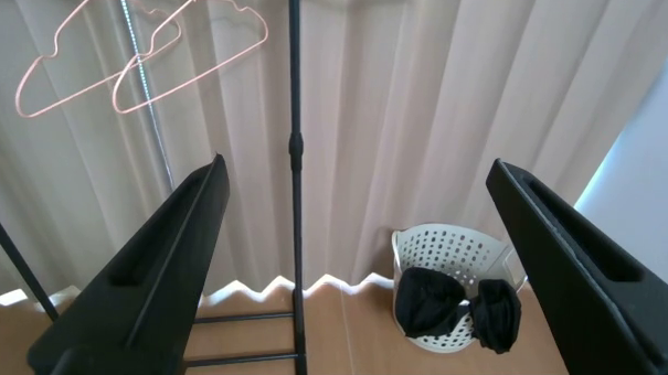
> What is the depth value of the point at x=123, y=23, in m? Number only.
0.783
> What is the depth value of the point at x=378, y=307, in m? Number only.
1.448
> What is the depth value of the point at x=618, y=170, in m? Number only.
1.143
> What is the depth value of the point at x=129, y=132, in m? Number only.
0.991
> What is the depth value of the point at x=425, y=59, in m? Number only.
0.928
> What is the depth value of the point at x=349, y=180, in m? Number only.
1.187
> If I'm looking through this camera, how far away is the point at x=422, y=252, in m? Number only.
1.432
